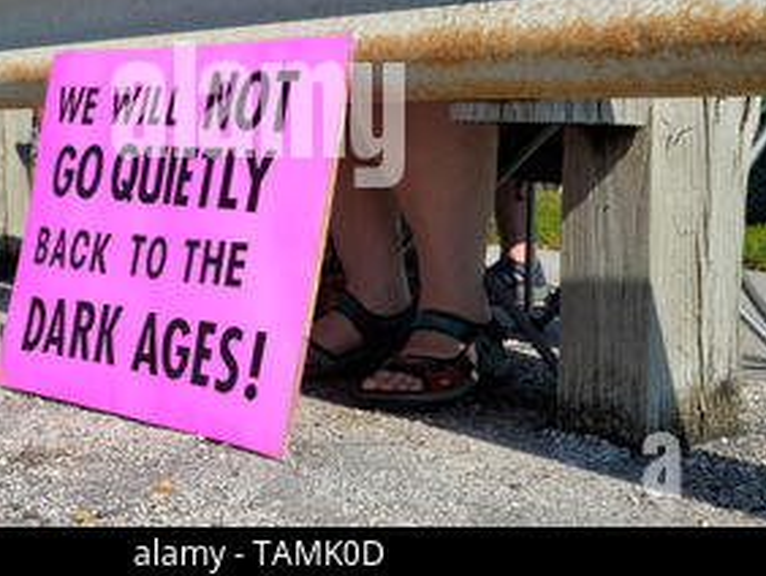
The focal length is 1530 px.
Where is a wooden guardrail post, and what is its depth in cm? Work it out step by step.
Pixel: (655, 273)
Edges: (636, 444), (672, 101)
Apparent size = √((672 − 636)² + (444 − 101)²) = 345 px
Physical size ≈ 43.5 cm
Depth = focal length × physical size / apparent size = 1530 × 43.5 / 345 = 192.9 cm
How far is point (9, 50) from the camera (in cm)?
232.9
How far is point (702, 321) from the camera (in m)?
1.967
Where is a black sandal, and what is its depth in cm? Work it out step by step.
Pixel: (444, 370)
Edges: (368, 406), (503, 332)
Apparent size = √((503 − 368)² + (406 − 332)²) = 154 px
Physical size ≈ 20.4 cm
Depth = focal length × physical size / apparent size = 1530 × 20.4 / 154 = 202.7 cm
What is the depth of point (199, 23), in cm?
201.7
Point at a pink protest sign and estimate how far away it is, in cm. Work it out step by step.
Pixel: (177, 232)
Edges: (129, 411), (232, 47)
Apparent size = √((232 − 129)² + (411 − 47)²) = 378 px
Physical size ≈ 46.6 cm
Depth = focal length × physical size / apparent size = 1530 × 46.6 / 378 = 188.6 cm
